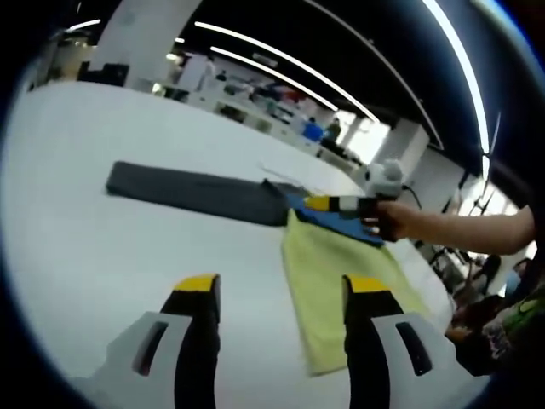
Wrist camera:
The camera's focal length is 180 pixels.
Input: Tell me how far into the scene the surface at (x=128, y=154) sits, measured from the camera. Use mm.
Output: 239 mm
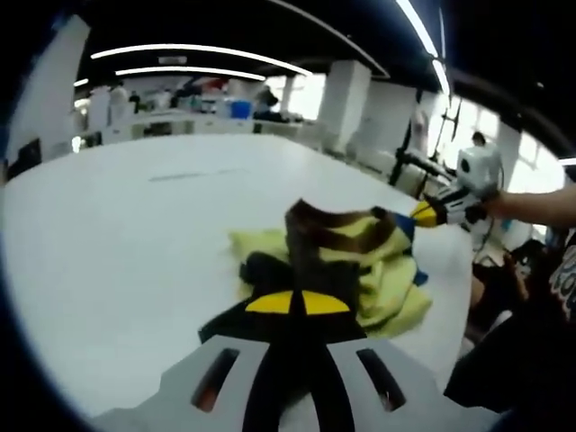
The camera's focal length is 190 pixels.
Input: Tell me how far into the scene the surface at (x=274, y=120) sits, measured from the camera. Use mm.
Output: 2522 mm
